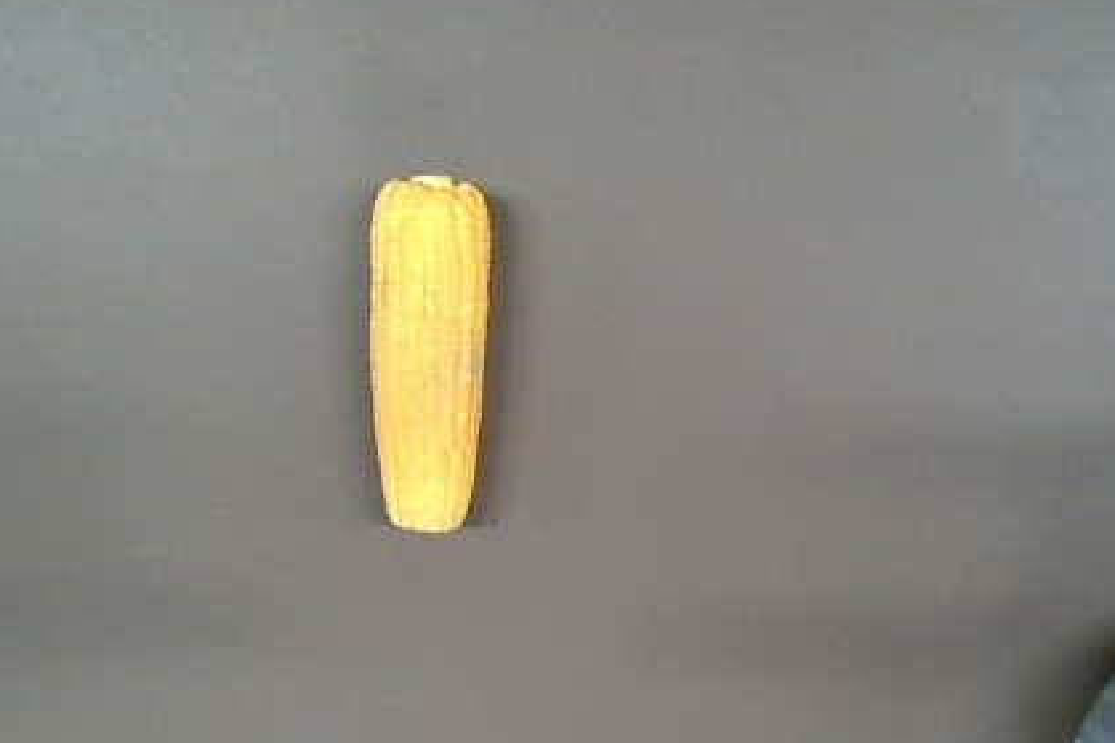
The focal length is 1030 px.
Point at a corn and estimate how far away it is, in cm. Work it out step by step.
Pixel: (429, 233)
Endpoints: (431, 177), (431, 531)
Size in the image = 531 − 177 = 354 px
Real size ≈ 15.3 cm
Distance = focal length × real size / size in the image = 1030 × 15.3 / 354 = 44.5 cm
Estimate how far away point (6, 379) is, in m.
0.481
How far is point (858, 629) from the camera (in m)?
0.520
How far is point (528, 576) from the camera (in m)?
0.511
